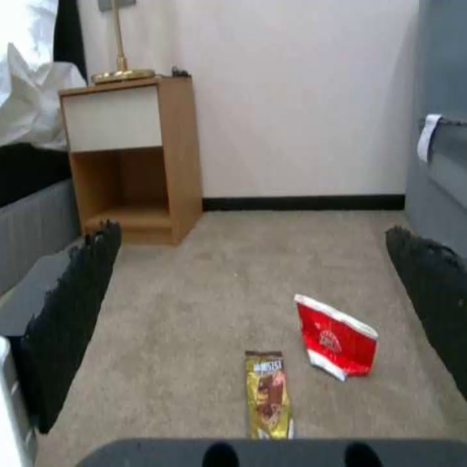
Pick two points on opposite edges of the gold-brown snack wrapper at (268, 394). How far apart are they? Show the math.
Real span ≈ 7.8 cm
Endpoints: (245, 396), (288, 394)
Span in pixels = √((288 - 245)² + (396 - 394)²) = 43 px
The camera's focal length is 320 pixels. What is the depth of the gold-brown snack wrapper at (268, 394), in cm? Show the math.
Depth = focal length · real span / span in pixels = 320 · 7.8 / 43 = 58.0 cm
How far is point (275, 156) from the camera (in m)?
1.320
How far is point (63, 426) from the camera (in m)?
0.566
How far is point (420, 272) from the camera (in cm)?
9.7
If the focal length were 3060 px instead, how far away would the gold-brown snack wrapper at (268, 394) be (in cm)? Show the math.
Depth = focal length · real span / span in pixels = 3060 · 7.8 / 43 = 555.1 cm
